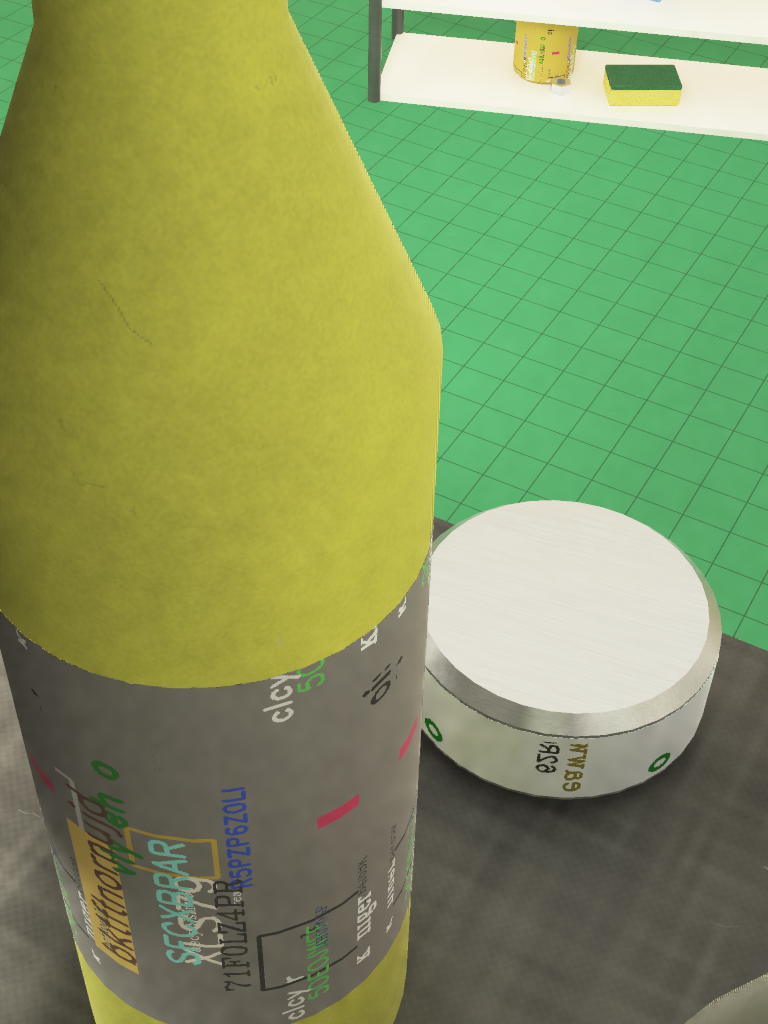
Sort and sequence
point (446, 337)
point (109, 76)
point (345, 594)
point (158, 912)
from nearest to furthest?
point (109, 76) < point (345, 594) < point (158, 912) < point (446, 337)

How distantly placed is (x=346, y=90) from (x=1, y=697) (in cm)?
170.7

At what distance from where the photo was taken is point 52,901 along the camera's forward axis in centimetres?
35.9

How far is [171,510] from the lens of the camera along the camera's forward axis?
19.2 centimetres

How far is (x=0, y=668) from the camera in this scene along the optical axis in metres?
0.412

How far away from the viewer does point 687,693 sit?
1.210 ft

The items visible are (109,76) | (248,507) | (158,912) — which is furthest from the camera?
(158,912)

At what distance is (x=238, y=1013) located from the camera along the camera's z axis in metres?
0.287

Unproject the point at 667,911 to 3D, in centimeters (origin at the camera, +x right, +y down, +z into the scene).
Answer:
(7.0, 9.9, 36.0)

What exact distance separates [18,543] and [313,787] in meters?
0.068

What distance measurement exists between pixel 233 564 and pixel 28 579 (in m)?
0.033

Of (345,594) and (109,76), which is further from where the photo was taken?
(345,594)

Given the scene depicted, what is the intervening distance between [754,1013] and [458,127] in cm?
184.6

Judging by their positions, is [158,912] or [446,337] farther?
[446,337]

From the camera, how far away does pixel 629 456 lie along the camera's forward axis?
1456mm

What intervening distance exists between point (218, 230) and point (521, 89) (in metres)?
1.894

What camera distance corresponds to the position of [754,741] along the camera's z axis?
1.307 ft

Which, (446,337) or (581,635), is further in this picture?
(446,337)

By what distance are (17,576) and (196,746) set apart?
0.128 feet

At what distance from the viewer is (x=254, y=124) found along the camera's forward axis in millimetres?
178

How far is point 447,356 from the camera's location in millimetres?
1568

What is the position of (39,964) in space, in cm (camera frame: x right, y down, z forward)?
(-8.2, 10.8, 34.7)

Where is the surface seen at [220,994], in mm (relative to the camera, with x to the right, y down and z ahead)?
(-32, 94, 282)
